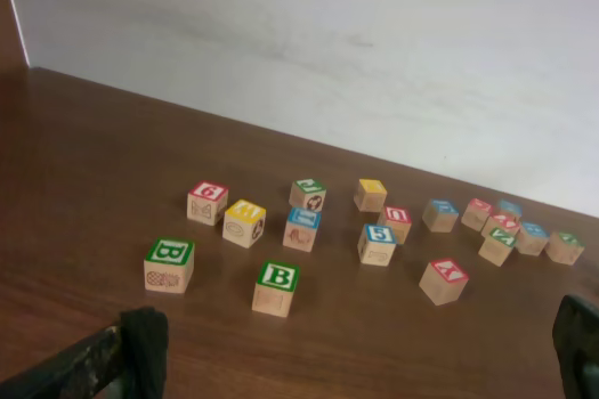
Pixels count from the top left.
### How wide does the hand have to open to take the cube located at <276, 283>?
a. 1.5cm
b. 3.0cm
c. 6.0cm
b. 3.0cm

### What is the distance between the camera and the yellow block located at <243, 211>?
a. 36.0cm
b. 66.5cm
a. 36.0cm

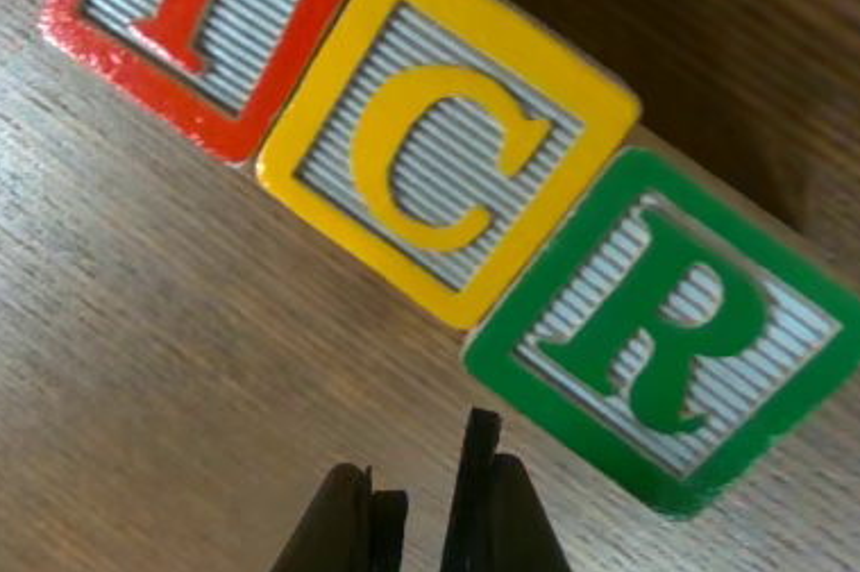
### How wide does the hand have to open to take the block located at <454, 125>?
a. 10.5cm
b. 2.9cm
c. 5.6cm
b. 2.9cm

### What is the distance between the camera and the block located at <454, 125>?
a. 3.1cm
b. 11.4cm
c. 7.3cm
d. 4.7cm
c. 7.3cm

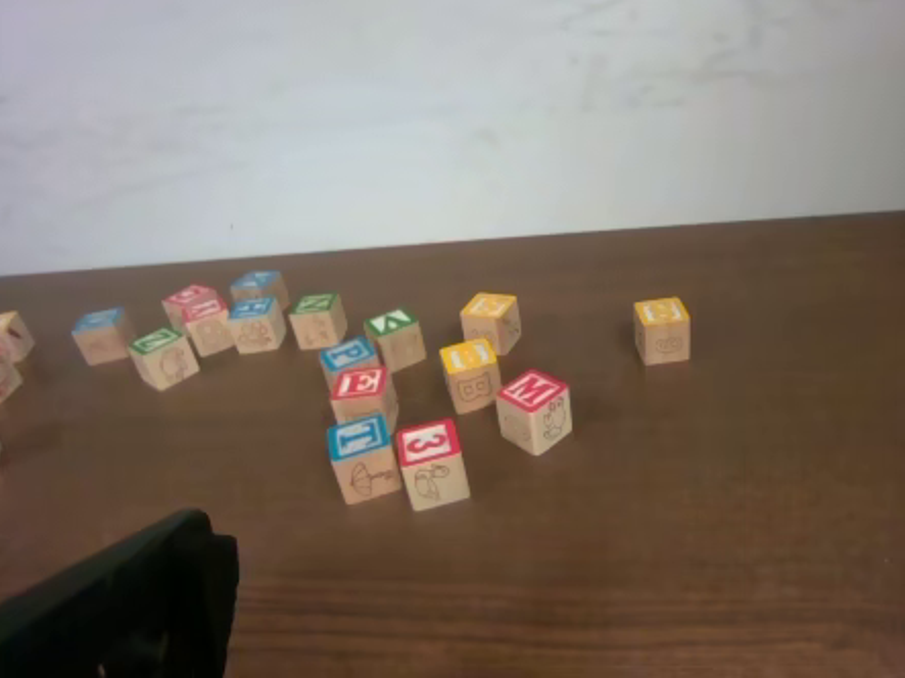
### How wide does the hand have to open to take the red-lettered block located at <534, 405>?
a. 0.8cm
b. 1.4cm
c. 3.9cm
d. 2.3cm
c. 3.9cm

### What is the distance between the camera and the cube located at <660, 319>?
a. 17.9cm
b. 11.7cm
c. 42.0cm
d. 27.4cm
c. 42.0cm

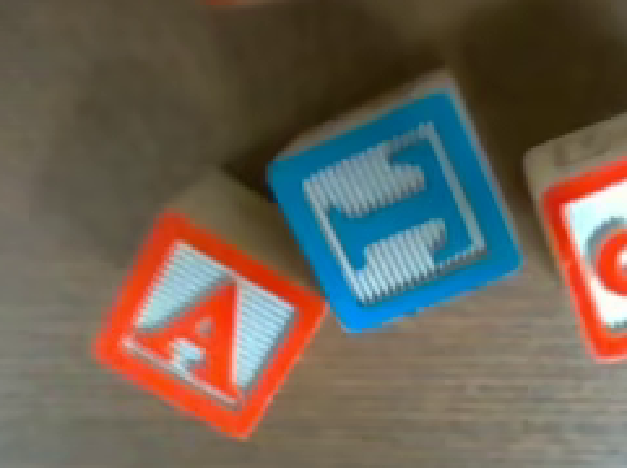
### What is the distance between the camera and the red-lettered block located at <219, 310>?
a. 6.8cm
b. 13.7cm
b. 13.7cm

